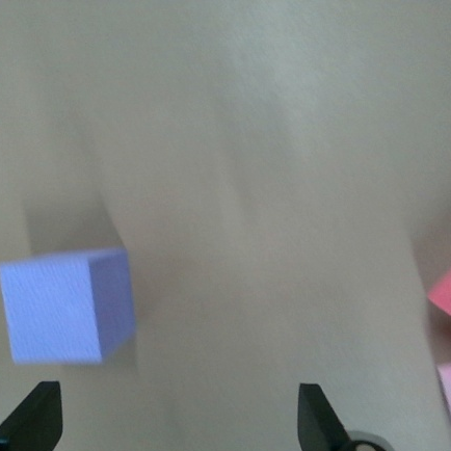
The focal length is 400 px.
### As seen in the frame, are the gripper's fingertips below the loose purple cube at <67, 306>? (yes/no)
Yes

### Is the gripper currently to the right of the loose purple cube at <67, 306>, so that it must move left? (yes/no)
Yes

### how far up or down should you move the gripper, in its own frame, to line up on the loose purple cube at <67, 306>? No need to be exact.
Up 1 in

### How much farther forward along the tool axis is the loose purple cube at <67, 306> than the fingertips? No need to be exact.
3 in

